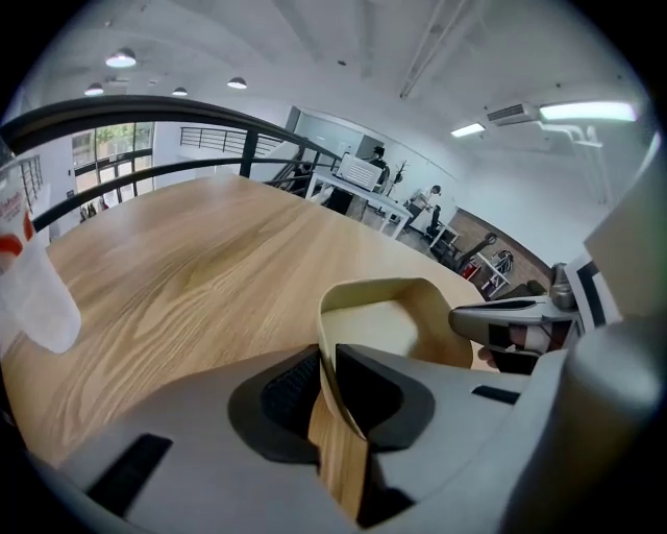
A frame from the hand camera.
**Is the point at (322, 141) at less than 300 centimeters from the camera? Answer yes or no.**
No.

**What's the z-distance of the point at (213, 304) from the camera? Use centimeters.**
The point at (213, 304) sits about 15.8 centimeters away.

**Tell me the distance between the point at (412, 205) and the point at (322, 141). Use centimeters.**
It comes to 352.8 centimeters.

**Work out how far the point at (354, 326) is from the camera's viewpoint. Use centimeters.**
Looks like 13.9 centimeters.

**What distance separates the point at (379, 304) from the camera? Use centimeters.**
15.3 centimeters from the camera.

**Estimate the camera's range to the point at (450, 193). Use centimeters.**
Close to 339.5 centimeters.

